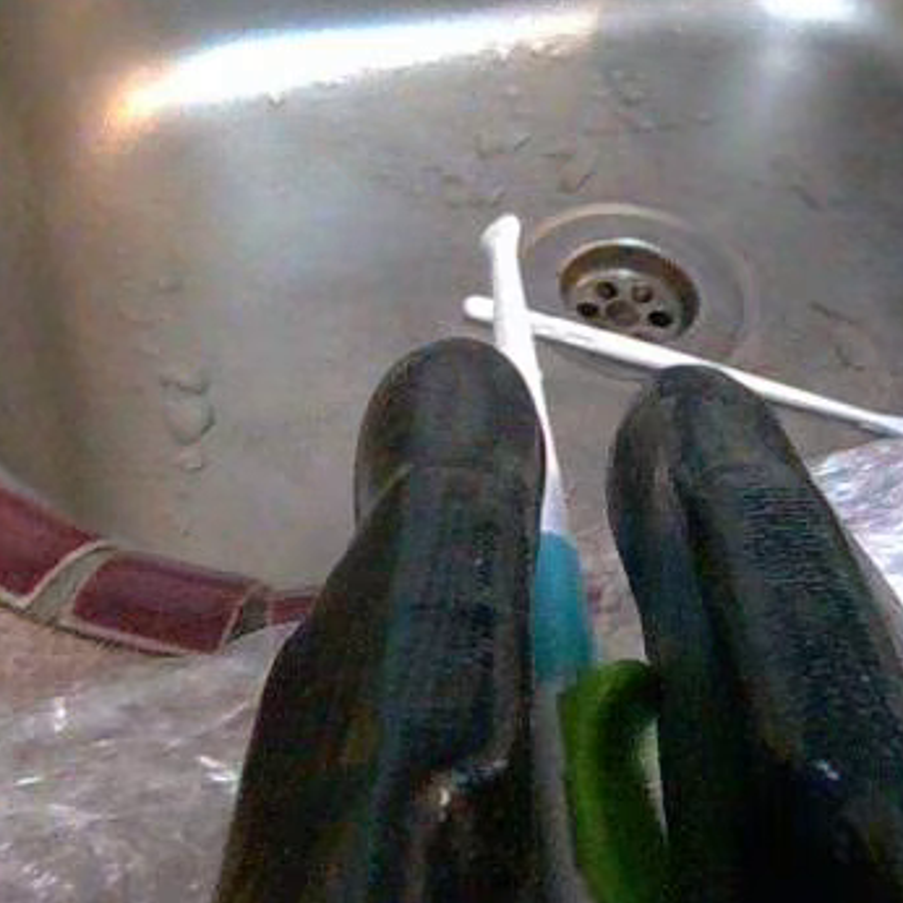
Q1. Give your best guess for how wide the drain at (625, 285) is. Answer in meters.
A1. roughly 0.051 m

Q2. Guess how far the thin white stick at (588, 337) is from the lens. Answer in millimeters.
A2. roughly 365 mm

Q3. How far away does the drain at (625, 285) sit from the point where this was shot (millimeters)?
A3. roughly 383 mm

